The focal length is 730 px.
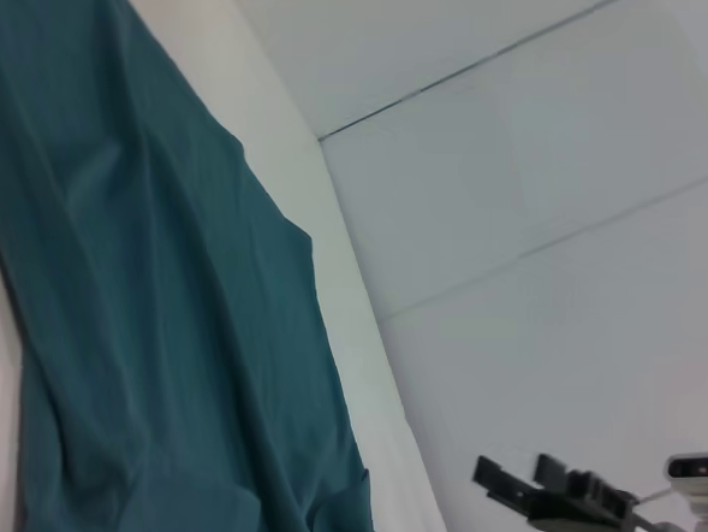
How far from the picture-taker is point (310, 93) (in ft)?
4.10

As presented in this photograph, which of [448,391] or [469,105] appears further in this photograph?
[469,105]

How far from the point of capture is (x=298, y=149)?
110.4 centimetres

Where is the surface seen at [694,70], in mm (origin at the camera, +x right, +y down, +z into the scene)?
(527, -303, 1150)

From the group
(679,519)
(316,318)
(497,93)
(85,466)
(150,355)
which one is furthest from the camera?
(497,93)

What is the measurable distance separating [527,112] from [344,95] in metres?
0.31

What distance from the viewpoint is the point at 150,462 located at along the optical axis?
29.2cm

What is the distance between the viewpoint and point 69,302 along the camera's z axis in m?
0.30

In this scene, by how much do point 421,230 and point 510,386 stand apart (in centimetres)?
30.3

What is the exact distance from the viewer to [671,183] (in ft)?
3.54

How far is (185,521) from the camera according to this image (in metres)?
0.30

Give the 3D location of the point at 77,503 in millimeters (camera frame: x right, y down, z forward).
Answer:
(-97, 84, 259)

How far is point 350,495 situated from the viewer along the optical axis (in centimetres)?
50.3

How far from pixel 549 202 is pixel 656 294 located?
8.44 inches

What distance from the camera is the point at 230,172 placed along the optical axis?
2.164 feet

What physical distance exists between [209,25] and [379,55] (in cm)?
42.7

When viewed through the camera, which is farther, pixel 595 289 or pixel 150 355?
pixel 595 289
